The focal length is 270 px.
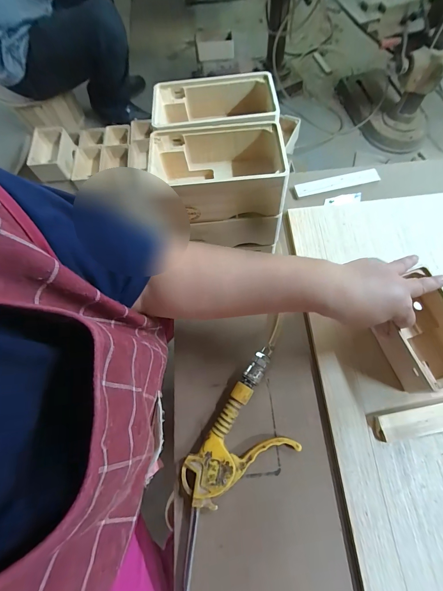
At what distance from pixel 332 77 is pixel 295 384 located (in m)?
1.408

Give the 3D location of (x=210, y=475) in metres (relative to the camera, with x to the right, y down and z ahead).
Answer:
(-0.009, 0.187, 0.285)

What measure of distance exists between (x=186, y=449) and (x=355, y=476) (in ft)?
0.603

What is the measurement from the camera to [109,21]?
2.365 feet

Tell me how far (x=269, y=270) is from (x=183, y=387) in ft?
0.622

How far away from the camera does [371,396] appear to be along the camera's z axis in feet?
0.992

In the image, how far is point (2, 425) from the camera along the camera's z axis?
0.454 ft

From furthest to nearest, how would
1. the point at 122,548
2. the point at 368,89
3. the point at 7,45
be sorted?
1. the point at 368,89
2. the point at 7,45
3. the point at 122,548

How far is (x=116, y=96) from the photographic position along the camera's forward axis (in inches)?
38.23

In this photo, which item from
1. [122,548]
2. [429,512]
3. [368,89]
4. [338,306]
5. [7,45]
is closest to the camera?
[122,548]

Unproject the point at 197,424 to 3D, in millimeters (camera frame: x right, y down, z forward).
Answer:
(-26, 151, 321)

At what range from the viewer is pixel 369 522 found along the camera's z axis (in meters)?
0.261

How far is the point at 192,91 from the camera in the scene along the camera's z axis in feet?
0.981

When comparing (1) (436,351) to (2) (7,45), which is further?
(2) (7,45)

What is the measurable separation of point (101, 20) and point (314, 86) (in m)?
0.880

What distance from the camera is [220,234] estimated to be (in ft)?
0.997

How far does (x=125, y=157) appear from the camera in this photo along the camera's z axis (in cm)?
78.9

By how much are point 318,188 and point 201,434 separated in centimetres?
38.8

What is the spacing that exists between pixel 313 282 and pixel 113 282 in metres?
0.165

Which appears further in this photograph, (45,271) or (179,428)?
(179,428)

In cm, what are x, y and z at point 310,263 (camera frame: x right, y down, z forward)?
(8.3, -2.9, 24.0)

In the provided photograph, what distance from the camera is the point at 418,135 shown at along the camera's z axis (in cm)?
90.2

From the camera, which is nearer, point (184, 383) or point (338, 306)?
point (338, 306)
